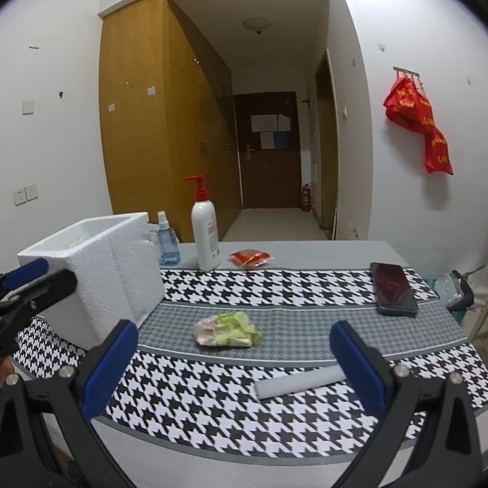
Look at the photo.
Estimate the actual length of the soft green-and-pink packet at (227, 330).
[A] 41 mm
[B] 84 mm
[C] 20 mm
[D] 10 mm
[B]
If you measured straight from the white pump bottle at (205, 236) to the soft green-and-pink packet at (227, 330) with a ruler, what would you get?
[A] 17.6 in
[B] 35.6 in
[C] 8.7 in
[C]
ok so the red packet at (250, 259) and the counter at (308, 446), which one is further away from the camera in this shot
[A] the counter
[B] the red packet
[B]
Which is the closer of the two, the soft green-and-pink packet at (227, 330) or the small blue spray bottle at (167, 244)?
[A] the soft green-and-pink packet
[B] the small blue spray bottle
[A]
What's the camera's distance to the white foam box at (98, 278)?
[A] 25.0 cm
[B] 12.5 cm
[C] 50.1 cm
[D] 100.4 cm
[A]
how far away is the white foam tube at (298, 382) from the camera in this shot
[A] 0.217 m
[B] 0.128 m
[A]
